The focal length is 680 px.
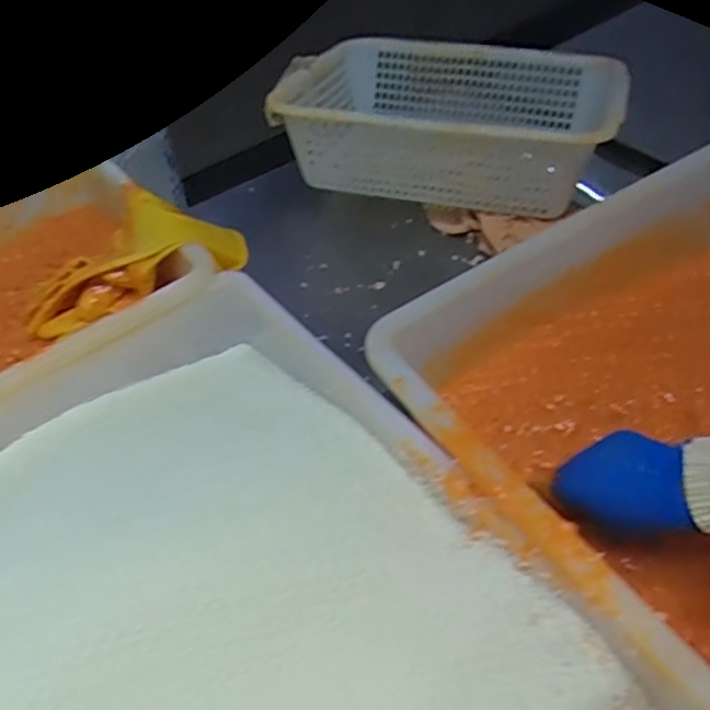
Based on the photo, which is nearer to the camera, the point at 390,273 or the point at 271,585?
the point at 271,585

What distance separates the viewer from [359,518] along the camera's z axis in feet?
1.676

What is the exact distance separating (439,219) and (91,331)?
501 millimetres

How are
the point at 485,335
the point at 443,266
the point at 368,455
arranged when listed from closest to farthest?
the point at 368,455
the point at 485,335
the point at 443,266

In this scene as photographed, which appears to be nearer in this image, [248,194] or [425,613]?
[425,613]

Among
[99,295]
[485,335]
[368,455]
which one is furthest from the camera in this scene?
[99,295]

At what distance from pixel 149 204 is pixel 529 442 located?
1.589 ft

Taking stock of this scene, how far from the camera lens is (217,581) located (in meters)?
0.466

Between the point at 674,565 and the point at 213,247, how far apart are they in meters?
0.544

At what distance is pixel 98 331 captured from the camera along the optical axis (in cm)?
66.0

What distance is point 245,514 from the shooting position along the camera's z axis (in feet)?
1.675

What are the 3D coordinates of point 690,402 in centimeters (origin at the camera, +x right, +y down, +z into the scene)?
(33.0, 4.7, 67.0)

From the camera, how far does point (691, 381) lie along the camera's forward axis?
684 millimetres

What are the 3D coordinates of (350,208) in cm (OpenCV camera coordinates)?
(-0.7, -22.2, 103.6)

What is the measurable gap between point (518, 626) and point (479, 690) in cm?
4.9

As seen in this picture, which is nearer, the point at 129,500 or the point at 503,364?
the point at 129,500

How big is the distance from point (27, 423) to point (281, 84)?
58.1cm

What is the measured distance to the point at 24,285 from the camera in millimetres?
862

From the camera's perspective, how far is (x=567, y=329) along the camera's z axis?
2.388 ft

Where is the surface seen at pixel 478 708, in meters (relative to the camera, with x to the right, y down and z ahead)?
(0.079, 0.227, 0.437)

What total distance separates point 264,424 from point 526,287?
0.987 ft

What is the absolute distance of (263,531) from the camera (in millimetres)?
498

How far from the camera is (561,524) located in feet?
1.460
